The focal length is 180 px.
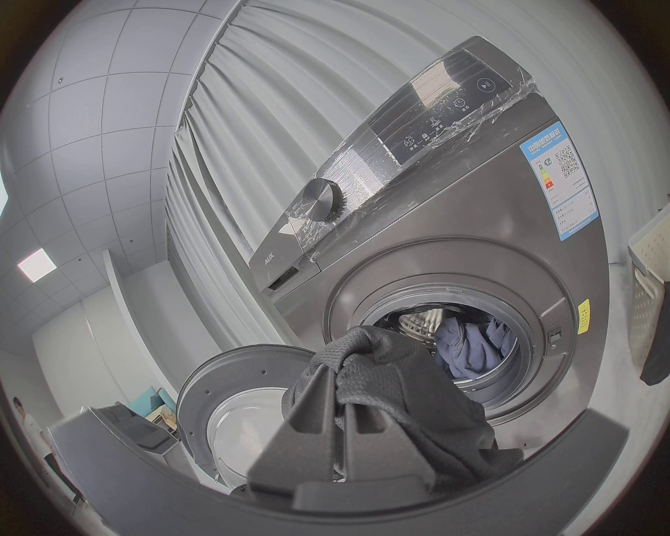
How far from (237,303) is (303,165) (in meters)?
1.278

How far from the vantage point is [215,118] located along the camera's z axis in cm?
99.9

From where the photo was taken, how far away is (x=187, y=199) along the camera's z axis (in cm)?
135.9

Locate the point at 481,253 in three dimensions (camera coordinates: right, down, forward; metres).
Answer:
(0.166, -0.016, 0.173)

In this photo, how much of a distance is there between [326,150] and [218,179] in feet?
3.223

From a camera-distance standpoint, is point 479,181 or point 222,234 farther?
point 222,234

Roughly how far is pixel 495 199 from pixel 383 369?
0.194 metres

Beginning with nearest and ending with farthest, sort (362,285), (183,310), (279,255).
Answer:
(362,285), (279,255), (183,310)

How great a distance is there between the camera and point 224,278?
1.433 m

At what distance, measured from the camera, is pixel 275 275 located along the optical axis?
359 mm

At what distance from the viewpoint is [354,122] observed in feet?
2.094

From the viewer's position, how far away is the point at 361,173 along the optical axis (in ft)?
0.661

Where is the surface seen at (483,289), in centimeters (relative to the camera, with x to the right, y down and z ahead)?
(18.7, 2.7, 18.8)

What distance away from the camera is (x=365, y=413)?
5.8 cm

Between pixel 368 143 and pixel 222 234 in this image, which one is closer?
pixel 368 143

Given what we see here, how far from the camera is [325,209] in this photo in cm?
22.9

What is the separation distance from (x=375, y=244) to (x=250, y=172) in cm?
113.5

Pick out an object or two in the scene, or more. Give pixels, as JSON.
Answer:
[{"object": "cloth", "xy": [411, 392]}]
